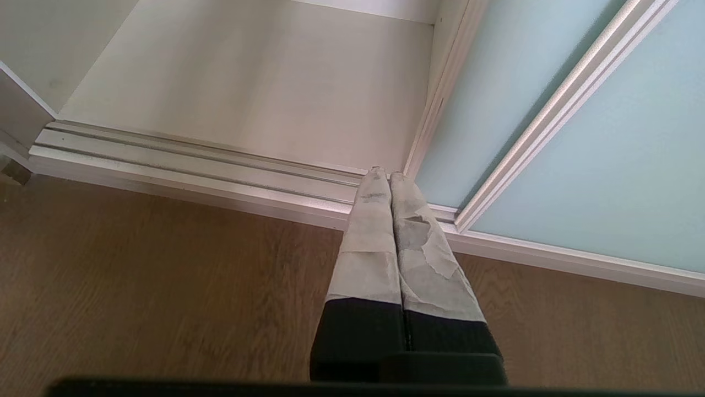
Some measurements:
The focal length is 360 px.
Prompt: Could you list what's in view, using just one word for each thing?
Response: Gripper, cabinet, door, track, floor

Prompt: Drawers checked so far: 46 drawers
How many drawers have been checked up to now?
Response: So far, 46 drawers have been checked.

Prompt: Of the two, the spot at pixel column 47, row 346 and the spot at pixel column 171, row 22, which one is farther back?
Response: the spot at pixel column 171, row 22

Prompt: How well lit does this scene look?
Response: Fairly dim, soft indoor light

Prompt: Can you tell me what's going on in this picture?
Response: A gripper with its two taped fingers together points down at the base of a white cabinet with pale blue-green sliding panels, above a brown wood-look floor.

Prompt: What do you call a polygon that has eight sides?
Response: A polygon with eight sides is called an octagon.

